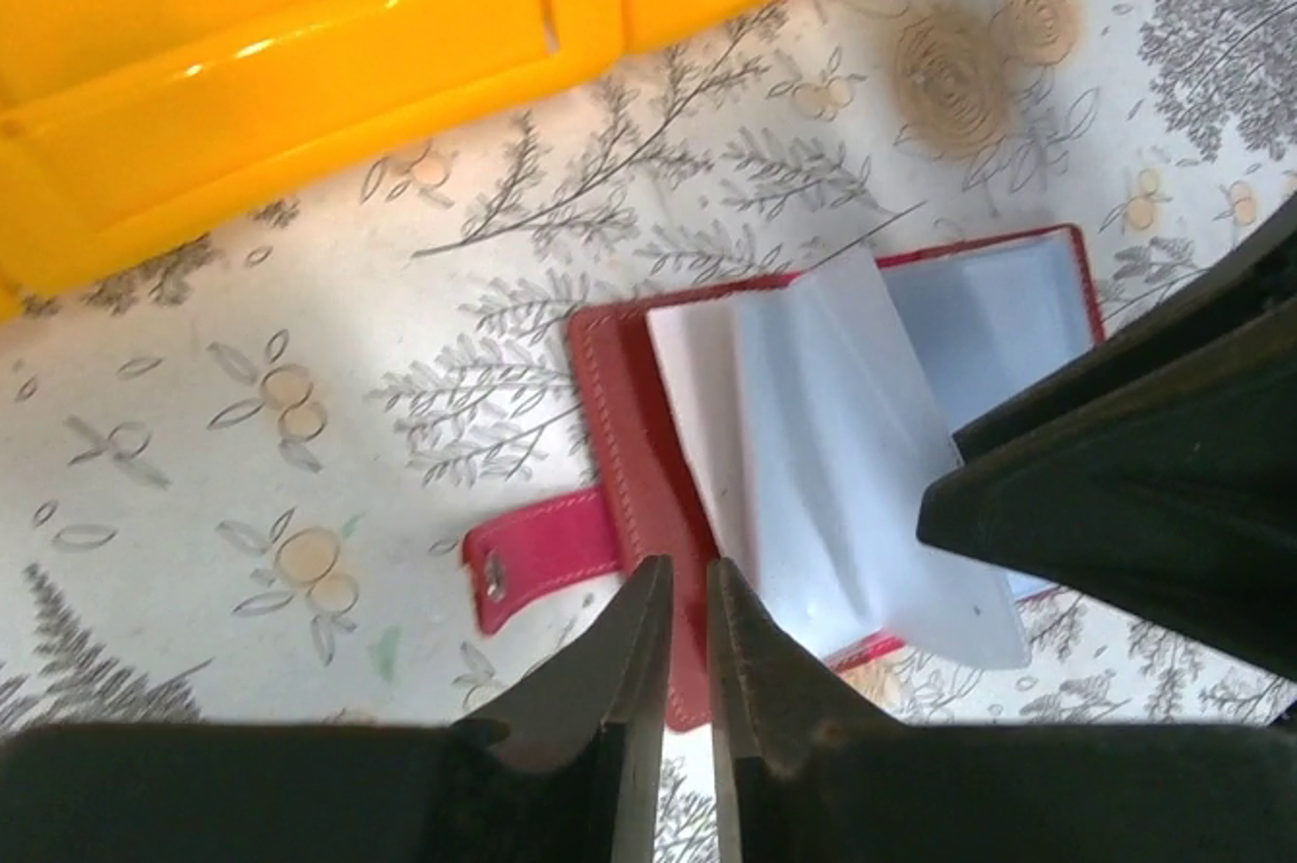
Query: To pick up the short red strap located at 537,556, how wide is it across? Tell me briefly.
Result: About 2.1 centimeters across.
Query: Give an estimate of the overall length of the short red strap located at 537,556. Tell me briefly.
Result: It comes to about 3.6 centimeters.
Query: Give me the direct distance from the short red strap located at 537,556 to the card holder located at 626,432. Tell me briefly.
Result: The distance is about 3.6 centimeters.
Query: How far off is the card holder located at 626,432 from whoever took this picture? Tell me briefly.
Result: About 19.8 centimeters.
